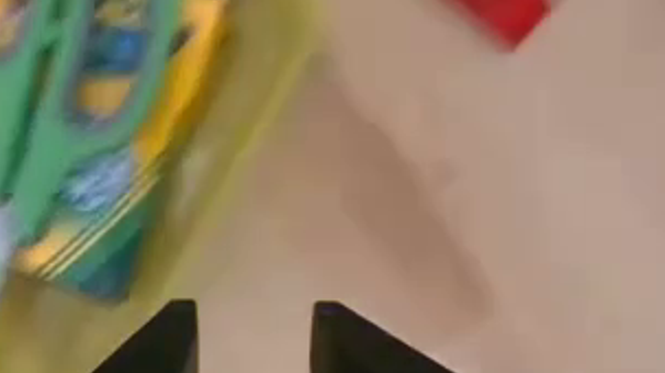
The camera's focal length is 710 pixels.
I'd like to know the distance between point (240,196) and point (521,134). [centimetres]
9.0cm.

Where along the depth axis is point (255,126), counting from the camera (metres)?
0.233m.

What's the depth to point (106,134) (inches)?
7.7in.

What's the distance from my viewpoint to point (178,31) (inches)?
8.0in.

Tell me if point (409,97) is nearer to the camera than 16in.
Yes.

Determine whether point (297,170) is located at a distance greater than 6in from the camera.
Yes.

